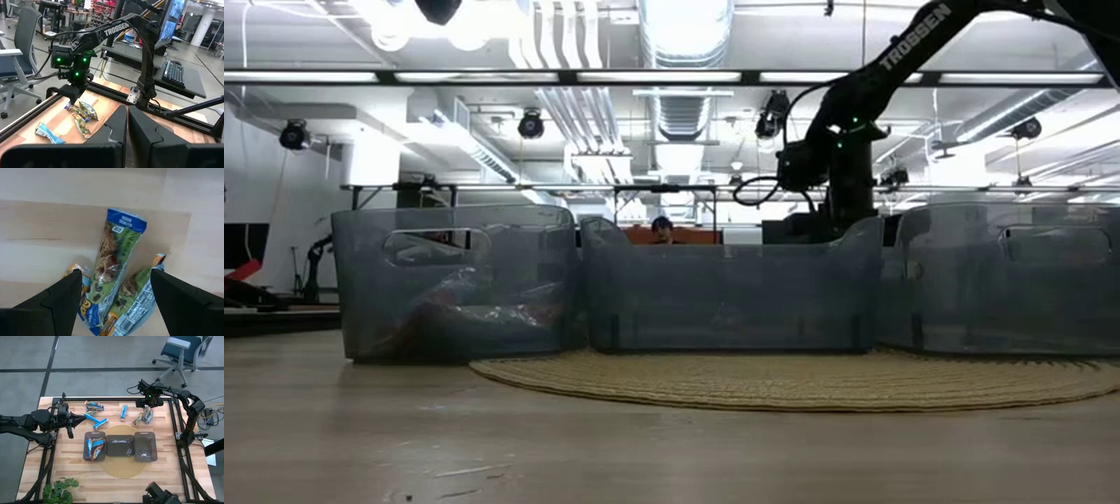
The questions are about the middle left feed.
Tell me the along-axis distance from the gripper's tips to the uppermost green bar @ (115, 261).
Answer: 1.1 inches
